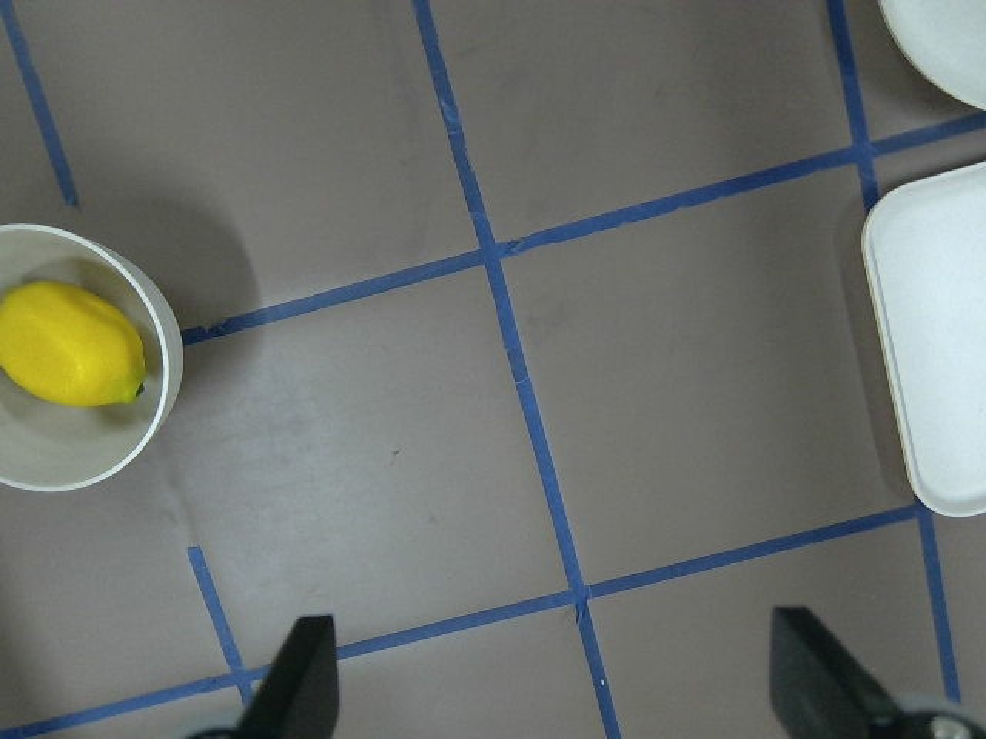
1. To aim straight at the lemon, how far up or down in the gripper's frame should the gripper travel?
Up 4.3 centimetres.
2. distance left right from fingers to the lemon?
Left 25.6 centimetres.
3. How far am I from the bowl seen at (56, 447), measured at the fingertips?
40.5 centimetres.
4. Give me the range from the camera to the lemon.
40.9 centimetres.
